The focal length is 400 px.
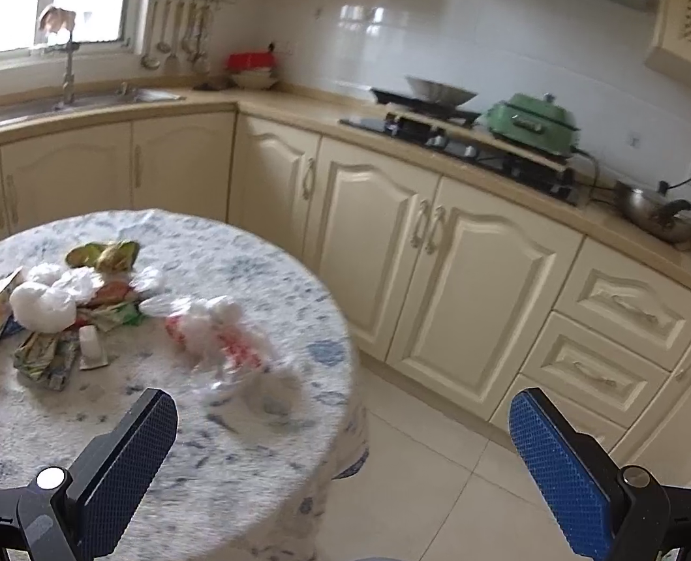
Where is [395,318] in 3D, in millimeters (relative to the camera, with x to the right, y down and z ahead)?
(158, 120, 1260)

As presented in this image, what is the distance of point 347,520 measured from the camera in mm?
906

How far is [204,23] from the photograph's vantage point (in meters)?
1.557

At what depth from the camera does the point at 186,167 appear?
4.193ft

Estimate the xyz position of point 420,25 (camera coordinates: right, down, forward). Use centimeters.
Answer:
(31.1, -104.5, 139.8)

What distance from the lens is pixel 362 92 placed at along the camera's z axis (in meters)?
1.669

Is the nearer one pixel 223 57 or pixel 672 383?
pixel 672 383

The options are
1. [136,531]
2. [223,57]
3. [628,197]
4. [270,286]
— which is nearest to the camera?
[136,531]

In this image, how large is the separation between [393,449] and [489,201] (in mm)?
760

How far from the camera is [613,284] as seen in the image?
0.836 m

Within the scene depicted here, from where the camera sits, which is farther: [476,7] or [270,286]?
[476,7]

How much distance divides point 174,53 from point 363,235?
1268mm

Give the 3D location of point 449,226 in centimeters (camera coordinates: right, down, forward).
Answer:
(27.7, -14.5, 105.1)

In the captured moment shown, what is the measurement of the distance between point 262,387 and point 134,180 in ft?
3.457

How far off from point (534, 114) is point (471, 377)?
0.778 m

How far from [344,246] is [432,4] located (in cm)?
107.6

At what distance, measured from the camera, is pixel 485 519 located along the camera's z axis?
3.125 feet

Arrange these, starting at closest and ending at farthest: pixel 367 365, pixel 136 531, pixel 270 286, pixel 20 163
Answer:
1. pixel 136 531
2. pixel 270 286
3. pixel 20 163
4. pixel 367 365

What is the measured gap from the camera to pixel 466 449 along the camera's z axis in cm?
117.0

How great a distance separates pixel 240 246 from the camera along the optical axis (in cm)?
57.0

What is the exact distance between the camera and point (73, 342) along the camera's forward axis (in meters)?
0.329

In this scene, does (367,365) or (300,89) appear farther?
(300,89)

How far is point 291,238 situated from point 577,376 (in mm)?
1025
